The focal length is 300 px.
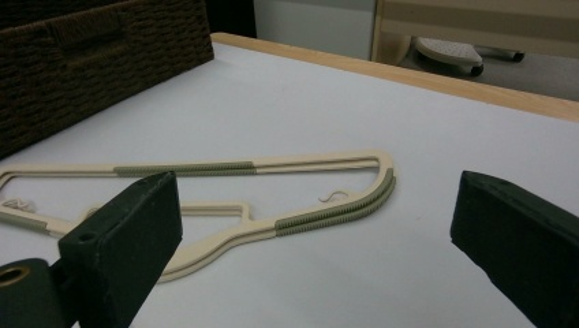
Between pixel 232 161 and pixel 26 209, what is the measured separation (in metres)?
0.201

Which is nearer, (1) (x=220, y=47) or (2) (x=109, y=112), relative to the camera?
(2) (x=109, y=112)

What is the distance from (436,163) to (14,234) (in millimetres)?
395

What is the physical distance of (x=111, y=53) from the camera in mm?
398

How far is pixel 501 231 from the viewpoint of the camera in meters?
0.074

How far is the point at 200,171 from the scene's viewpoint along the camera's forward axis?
11.98 inches

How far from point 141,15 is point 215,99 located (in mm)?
152

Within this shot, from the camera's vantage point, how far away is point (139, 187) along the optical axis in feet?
0.263

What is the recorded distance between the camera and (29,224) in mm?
263

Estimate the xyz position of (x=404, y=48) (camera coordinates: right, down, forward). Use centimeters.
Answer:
(71.5, -71.0, 182.3)

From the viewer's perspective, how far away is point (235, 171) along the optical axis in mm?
300

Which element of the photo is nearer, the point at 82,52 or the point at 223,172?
the point at 223,172

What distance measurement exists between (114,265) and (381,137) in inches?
12.06

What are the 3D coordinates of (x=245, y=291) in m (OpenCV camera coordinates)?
(-0.031, 0.090, 0.209)

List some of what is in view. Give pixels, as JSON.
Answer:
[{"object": "flat hanger", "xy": [204, 168]}]

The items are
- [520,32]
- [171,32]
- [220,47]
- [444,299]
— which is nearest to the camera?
[444,299]

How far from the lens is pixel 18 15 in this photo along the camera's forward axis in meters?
0.508

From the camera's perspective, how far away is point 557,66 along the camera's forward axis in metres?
1.653
